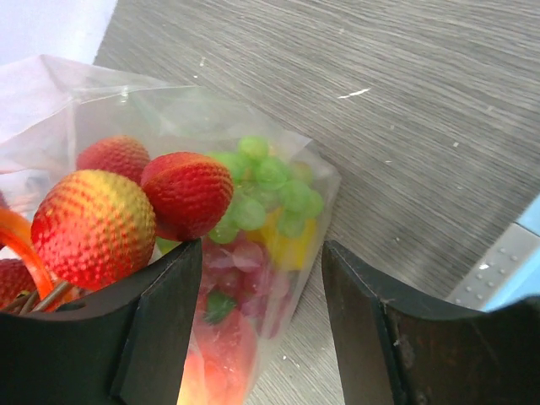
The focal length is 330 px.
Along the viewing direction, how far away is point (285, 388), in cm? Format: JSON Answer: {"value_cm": 26.3}
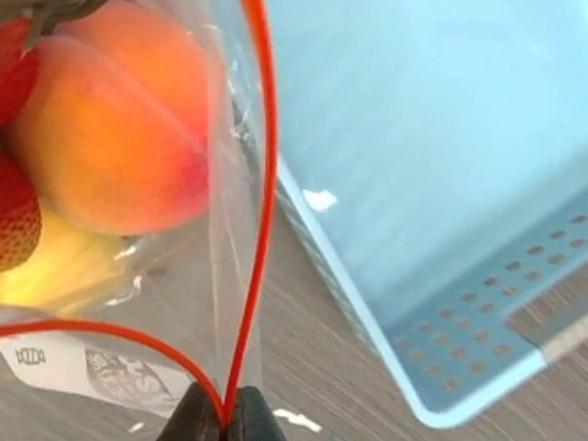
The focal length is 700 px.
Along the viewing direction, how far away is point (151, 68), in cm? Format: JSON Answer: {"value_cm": 19.5}
